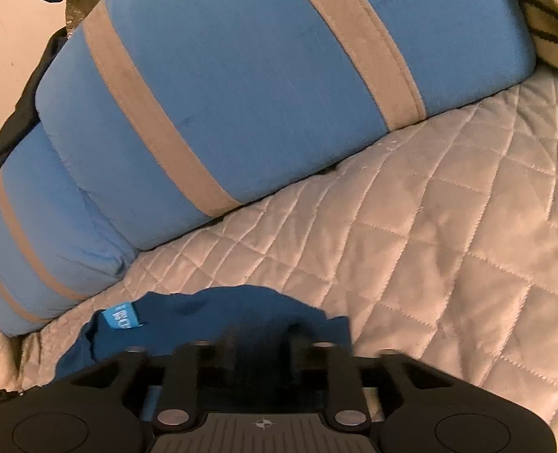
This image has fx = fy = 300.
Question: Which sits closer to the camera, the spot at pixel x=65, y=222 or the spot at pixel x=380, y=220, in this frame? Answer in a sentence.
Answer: Of the spot at pixel x=65, y=222 and the spot at pixel x=380, y=220, the one in front from the camera's view is the spot at pixel x=380, y=220.

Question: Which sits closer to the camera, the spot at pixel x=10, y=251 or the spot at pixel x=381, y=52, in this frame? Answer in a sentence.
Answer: Of the spot at pixel x=10, y=251 and the spot at pixel x=381, y=52, the one in front from the camera's view is the spot at pixel x=381, y=52.

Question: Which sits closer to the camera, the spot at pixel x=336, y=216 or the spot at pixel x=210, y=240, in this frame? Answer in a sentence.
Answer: Of the spot at pixel x=336, y=216 and the spot at pixel x=210, y=240, the one in front from the camera's view is the spot at pixel x=336, y=216.

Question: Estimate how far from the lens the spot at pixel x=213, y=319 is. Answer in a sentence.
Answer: In camera coordinates, the spot at pixel x=213, y=319 has a depth of 25.0 centimeters.

